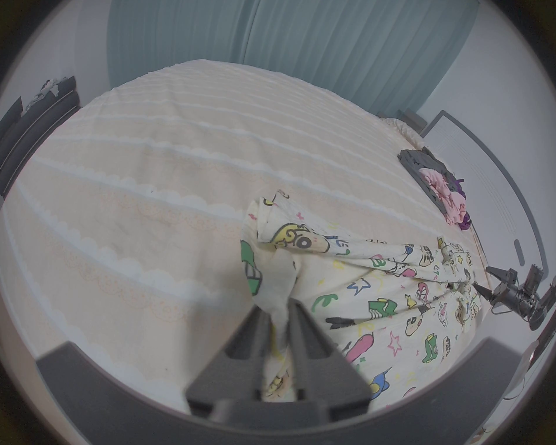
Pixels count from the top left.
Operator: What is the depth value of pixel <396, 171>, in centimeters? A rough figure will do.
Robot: Roughly 35 cm.
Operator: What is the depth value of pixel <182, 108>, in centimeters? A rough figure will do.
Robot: Roughly 22 cm.
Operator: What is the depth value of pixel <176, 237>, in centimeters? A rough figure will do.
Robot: Roughly 11 cm.
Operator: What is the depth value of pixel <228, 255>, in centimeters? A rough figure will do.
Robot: Roughly 12 cm.
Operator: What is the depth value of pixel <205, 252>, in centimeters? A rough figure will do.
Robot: Roughly 12 cm.
